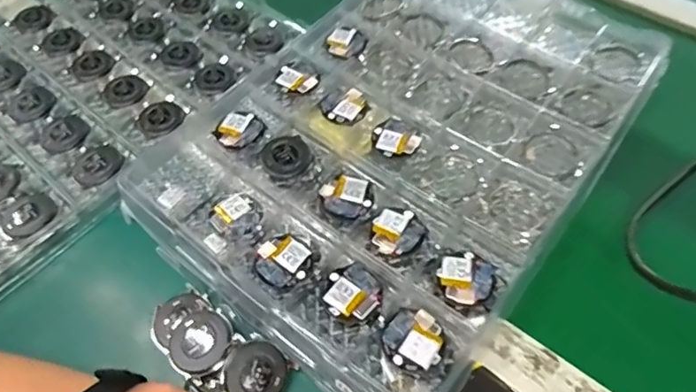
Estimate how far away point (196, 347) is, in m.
0.36
